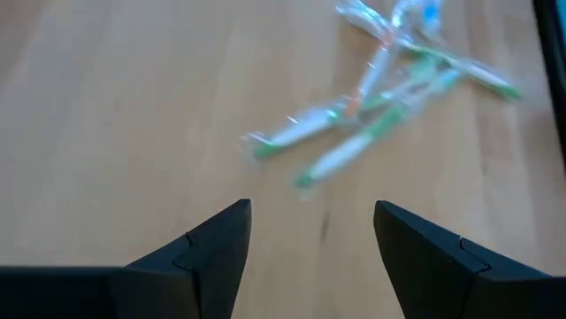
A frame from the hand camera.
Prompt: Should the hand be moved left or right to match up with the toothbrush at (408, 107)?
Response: right

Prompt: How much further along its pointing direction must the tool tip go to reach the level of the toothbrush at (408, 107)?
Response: approximately 6.1 inches

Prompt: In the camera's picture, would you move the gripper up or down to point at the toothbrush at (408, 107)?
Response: up

